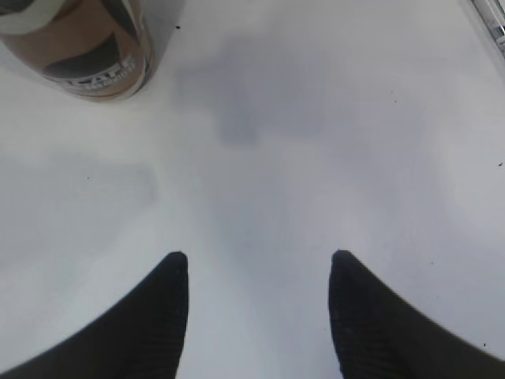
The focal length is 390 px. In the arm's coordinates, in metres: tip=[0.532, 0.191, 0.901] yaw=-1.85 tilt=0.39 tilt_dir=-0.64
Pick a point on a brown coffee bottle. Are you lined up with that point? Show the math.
Brown coffee bottle: pixel (87, 48)
Where the gripper would land: (228, 226)
Error right in the image ~ -0.061 m
Error up in the image ~ 0.079 m
Image right, in the arm's axes = (cos(yaw), sin(yaw)) = (cos(-1.85), sin(-1.85)) = (-0.276, -0.961)
Image up, in the arm's axes = (-sin(yaw), cos(yaw)) = (0.961, -0.276)
Move = error right * image right + error up * image up = -0.061 * (-0.276, -0.961) + 0.079 * (0.961, -0.276) = (0.093, 0.037) m
Goal = tip + move = (0.532, 0.191) + (0.093, 0.037) = (0.625, 0.228) m
Length of the move = sqrt(0.093**2 + 0.037**2) = 0.100 m
Lined up (within 0.02 m)? 0.100 >= 0.02, so no
